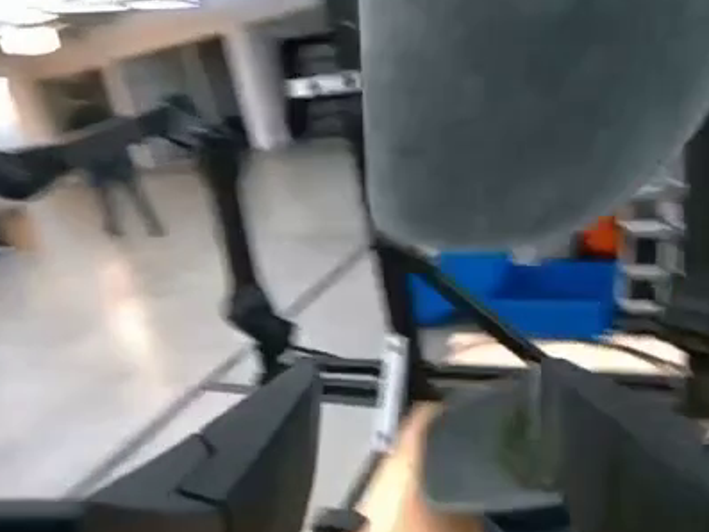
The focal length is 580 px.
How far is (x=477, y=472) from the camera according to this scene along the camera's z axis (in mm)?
592

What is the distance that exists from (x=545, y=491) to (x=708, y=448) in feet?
1.744

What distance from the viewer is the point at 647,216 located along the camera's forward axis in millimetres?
2166

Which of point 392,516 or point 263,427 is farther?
point 392,516

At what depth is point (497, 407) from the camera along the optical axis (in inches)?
25.47

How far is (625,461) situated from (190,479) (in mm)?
55

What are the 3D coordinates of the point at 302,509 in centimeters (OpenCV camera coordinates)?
(-0.8, 3.9, 9.0)

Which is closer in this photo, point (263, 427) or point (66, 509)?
point (66, 509)

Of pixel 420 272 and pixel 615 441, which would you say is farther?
pixel 420 272

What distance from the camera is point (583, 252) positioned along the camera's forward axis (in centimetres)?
261.0

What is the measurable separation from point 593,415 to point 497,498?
0.502m

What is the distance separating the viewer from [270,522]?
7.3cm

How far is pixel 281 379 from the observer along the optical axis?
0.096m

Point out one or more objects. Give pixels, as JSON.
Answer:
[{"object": "hat", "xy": [549, 104]}]

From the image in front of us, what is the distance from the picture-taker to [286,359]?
910 mm

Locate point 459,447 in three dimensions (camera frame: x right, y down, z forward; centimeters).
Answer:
(11.6, 20.0, 62.9)

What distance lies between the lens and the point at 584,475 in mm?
86

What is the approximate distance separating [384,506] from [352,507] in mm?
36
